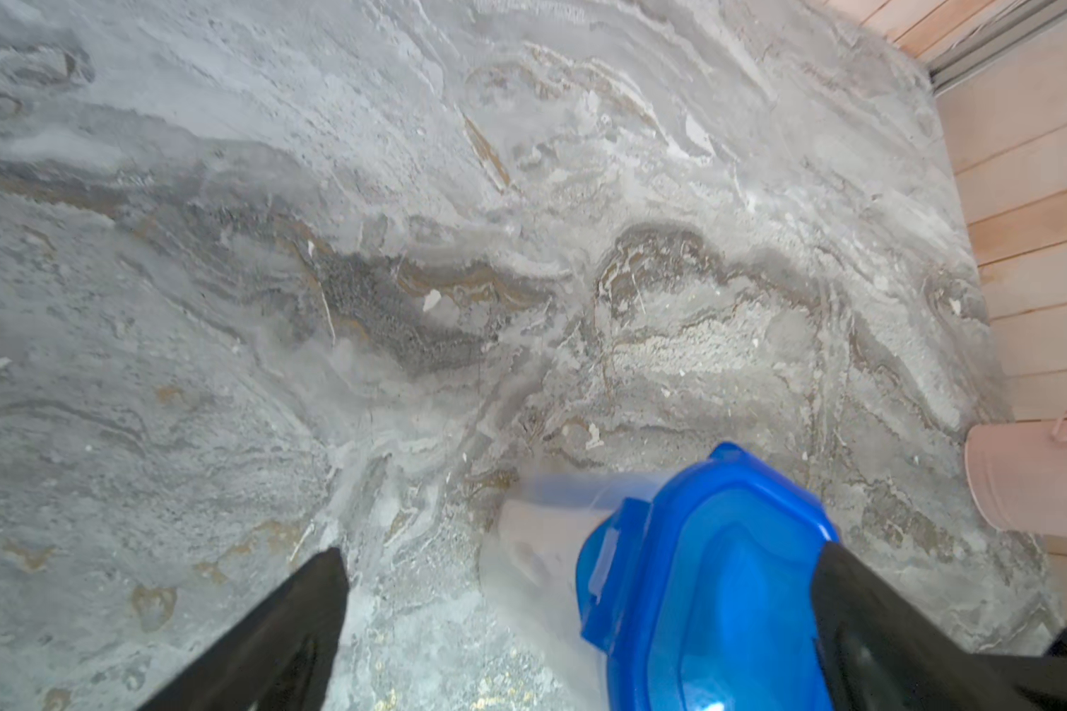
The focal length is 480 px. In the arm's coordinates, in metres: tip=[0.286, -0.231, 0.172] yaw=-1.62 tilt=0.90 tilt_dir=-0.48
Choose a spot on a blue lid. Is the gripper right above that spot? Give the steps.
Blue lid: pixel (694, 571)
Going straight down, the gripper lands at: (426, 509)
Offset right in the picture ≈ 0.042 m
Offset up in the picture ≈ -0.006 m
Picture right, in the arm's axes = (cos(yaw), sin(yaw)) = (cos(-1.62), sin(-1.62)) = (-0.049, -0.999)
Picture up, in the arm's axes = (-sin(yaw), cos(yaw)) = (0.999, -0.049)
Move = offset right · picture right + offset up · picture up = 0.042 · (-0.049, -0.999) + (-0.006) · (0.999, -0.049) = (-0.008, -0.042) m
Target = tip + move = (0.286, -0.231) + (-0.008, -0.042) = (0.278, -0.273) m
Length of the move = √((-0.008)² + (-0.042)²) = 0.043 m
Lined up (within 0.02 m)? 0.043 ≥ 0.02, so no
